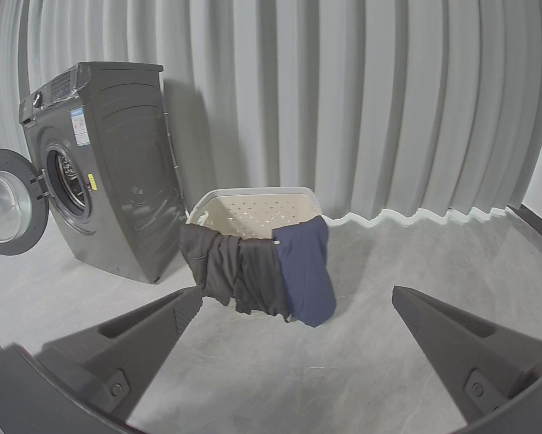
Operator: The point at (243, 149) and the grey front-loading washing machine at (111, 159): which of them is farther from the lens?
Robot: The point at (243, 149).
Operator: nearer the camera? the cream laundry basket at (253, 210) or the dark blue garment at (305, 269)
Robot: The dark blue garment.
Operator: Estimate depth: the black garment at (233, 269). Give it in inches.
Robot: About 21.7in.
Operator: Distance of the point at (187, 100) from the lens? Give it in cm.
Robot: About 88.4cm.
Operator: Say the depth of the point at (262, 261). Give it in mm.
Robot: About 535mm.
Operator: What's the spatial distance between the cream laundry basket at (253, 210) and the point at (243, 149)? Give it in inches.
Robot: About 16.2in.
